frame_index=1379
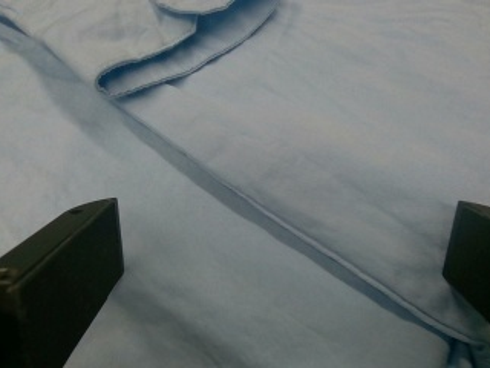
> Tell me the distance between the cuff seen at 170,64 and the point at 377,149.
Somewhere around 86 mm.
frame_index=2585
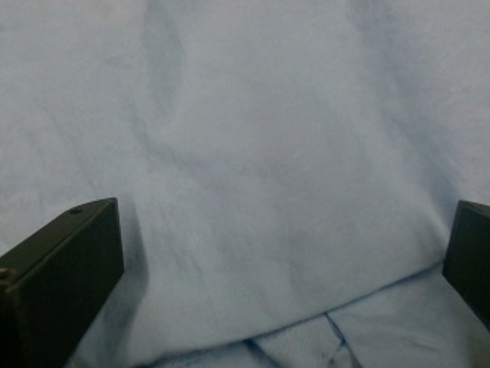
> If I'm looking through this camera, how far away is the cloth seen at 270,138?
120 mm from the camera.
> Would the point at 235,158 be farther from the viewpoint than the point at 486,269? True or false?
true
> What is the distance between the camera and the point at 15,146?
I'd say 146 mm.
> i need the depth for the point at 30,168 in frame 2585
The camera is 143 mm from the point at 30,168 in frame 2585.
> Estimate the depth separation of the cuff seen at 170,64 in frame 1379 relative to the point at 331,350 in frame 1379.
The cuff seen at 170,64 in frame 1379 sits 44 mm further back.
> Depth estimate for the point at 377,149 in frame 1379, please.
100 mm.
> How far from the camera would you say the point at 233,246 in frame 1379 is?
The depth is 104 mm.
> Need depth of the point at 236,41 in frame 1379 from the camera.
About 141 mm.
